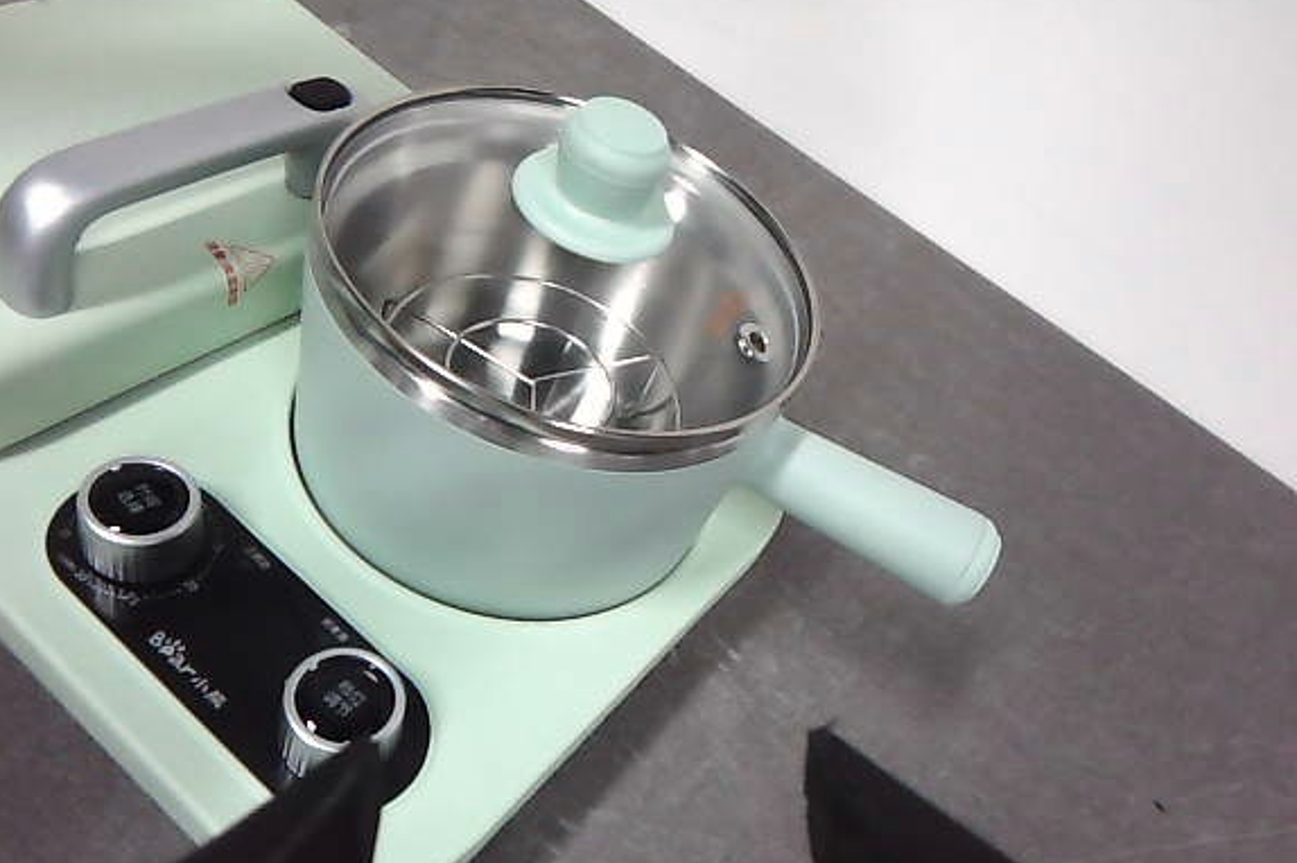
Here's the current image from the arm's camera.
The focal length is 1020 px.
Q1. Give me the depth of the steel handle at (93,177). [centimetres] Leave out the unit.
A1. 29

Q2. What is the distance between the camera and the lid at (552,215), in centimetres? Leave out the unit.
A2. 29

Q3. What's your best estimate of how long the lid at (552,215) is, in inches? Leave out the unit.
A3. 6

